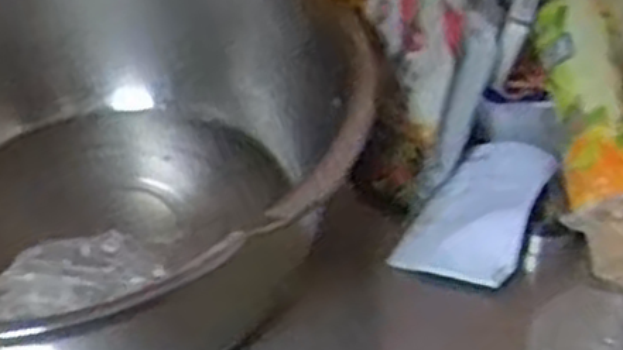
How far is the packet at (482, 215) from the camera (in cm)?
93.8
